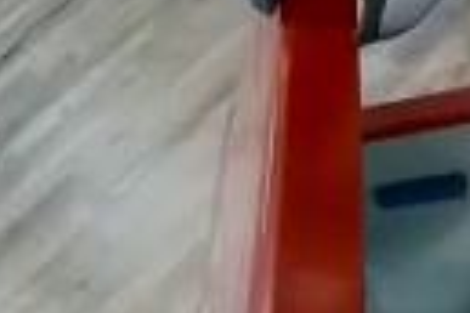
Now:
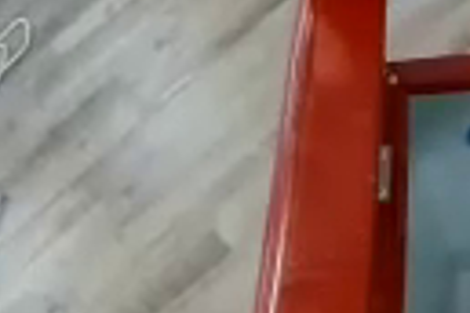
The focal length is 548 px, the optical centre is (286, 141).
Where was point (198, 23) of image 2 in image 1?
[152, 118]
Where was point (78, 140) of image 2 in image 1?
[36, 236]
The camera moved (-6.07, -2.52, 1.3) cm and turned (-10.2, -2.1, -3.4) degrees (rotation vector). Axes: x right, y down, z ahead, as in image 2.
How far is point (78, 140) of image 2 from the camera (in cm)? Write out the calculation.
In image 1: (36, 236)
Lens distortion: too large to triangulate
Estimated depth ~ 122.7 cm
